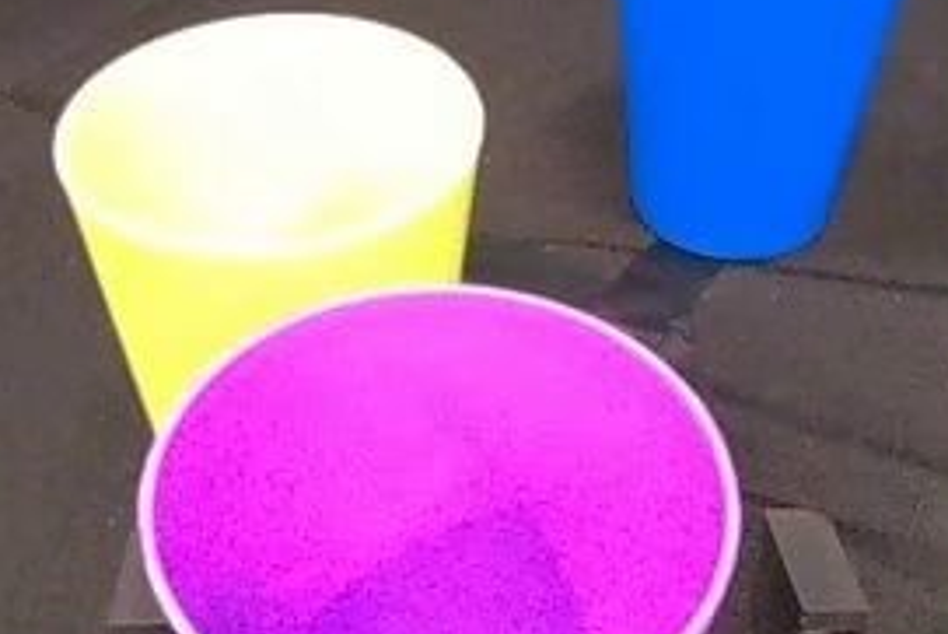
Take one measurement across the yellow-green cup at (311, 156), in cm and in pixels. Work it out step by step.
Physical size ≈ 6.2 cm
Endpoints: (93, 263), (467, 80)
Size in pixels = √((467 − 93)² + (263 − 80)²) = 416 px
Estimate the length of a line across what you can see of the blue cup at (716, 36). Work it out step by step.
Physical size ≈ 5.1 cm
Endpoints: (624, 36), (886, 36)
Size in pixels = 886 − 624 = 262 px
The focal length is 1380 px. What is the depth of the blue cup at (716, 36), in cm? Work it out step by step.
Distance = focal length × physical size ÷ size in pixels = 1380 × 5.1 ÷ 262 = 26.9 cm
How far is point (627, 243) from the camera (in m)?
0.309
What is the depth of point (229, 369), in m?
0.162
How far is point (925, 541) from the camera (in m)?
0.237
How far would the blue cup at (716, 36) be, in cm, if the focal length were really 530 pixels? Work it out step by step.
Distance = focal length × physical size ÷ size in pixels = 530 × 5.1 ÷ 262 = 10.3 cm
